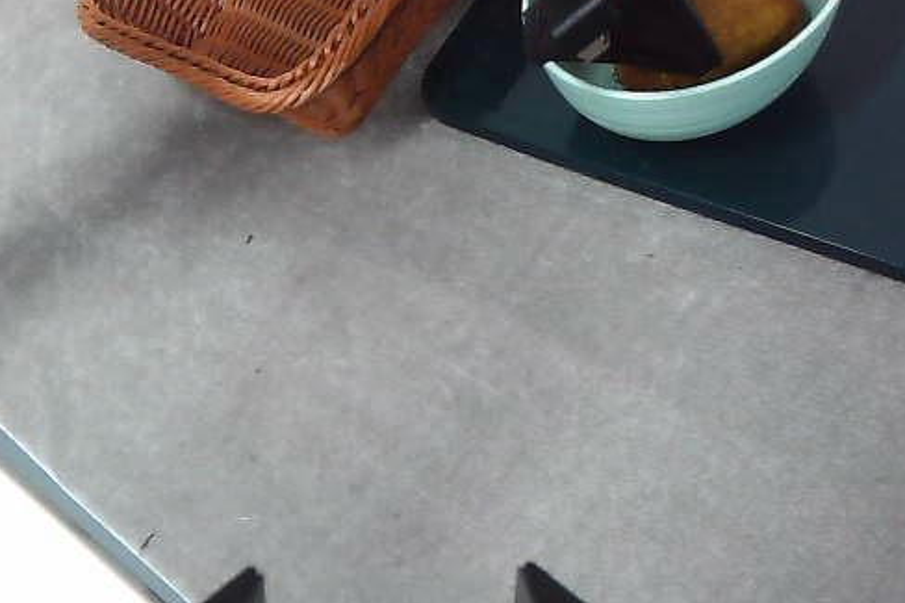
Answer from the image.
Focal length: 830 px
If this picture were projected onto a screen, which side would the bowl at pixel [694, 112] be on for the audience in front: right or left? right
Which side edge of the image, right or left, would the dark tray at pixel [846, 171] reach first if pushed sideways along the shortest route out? right
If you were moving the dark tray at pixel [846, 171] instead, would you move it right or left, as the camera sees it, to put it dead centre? left
